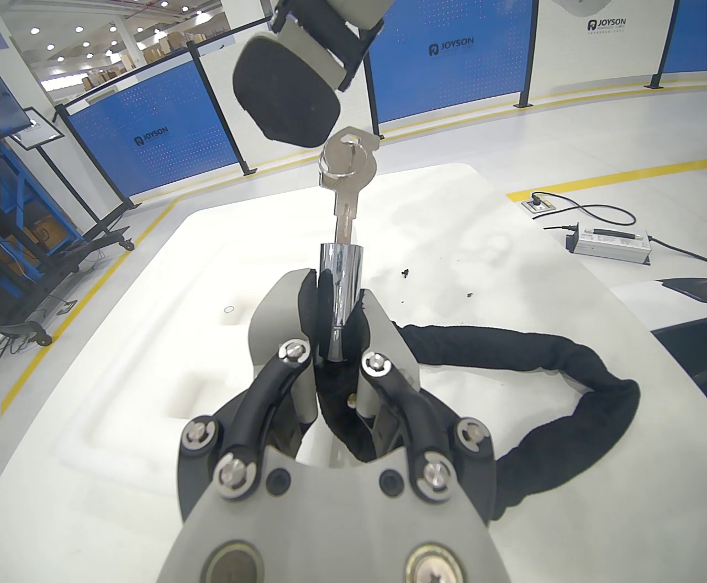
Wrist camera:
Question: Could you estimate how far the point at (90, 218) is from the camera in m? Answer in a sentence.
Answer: Looking through the camera, the point at (90, 218) is about 2.49 m away.

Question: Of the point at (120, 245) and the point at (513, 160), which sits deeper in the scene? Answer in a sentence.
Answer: Comparing how far the point at (120, 245) and the point at (513, 160) are from the camera, the farther is the point at (120, 245).

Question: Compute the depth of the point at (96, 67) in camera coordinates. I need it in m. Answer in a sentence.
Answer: From the lens, the point at (96, 67) is about 2.44 m away.

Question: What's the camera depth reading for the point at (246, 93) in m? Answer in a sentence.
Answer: From the viewpoint of this photo, the point at (246, 93) is 0.12 m away.

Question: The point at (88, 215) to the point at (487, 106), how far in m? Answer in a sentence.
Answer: From the point at (88, 215) to the point at (487, 106) it is 4.05 m.

